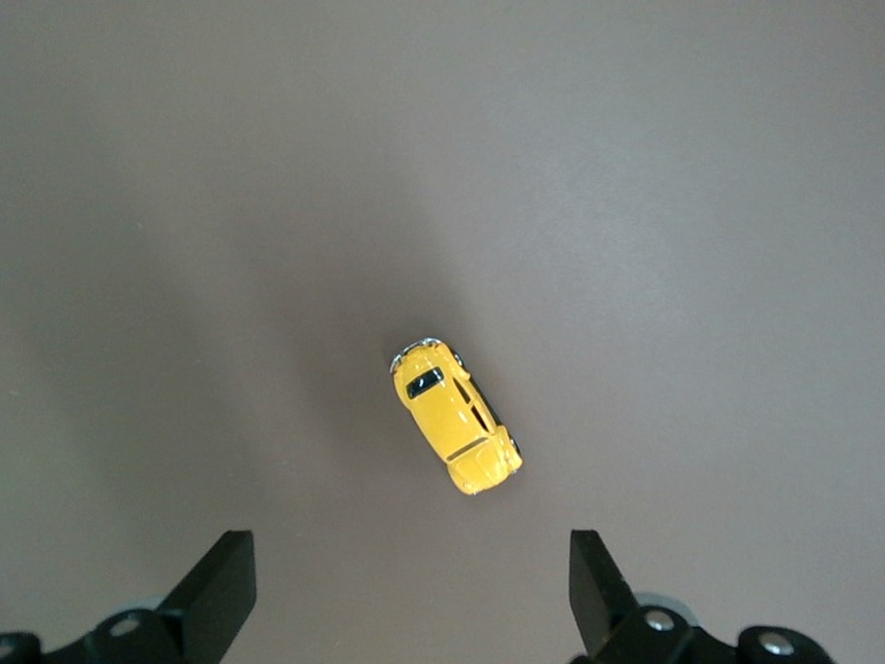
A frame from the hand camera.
(1) In this picture, how far from the camera is the car seen at [457, 417]?
Solution: 0.33 m
(2) Wider than 0.08 m? I mean the car seen at [457, 417]. Return a boolean.
Solution: false
(3) The car seen at [457, 417] — how long is it?
Solution: 0.11 m
